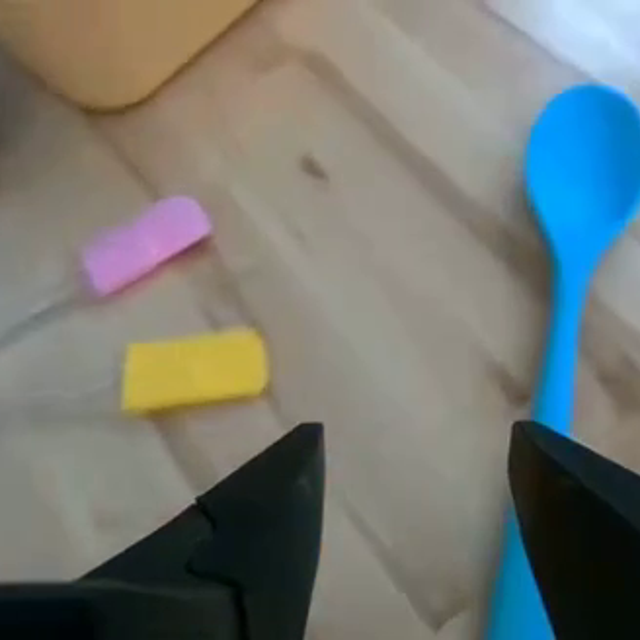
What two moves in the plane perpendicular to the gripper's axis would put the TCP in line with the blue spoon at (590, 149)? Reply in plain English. The alignment correction needed for the blue spoon at (590, 149) in the end effector's frame is 8.9 cm to the right and 4.0 cm up.
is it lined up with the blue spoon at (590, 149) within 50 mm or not No
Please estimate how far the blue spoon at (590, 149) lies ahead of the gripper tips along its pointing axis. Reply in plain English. For the fingertips to be even with the blue spoon at (590, 149), the arm must advance 21.1 cm.
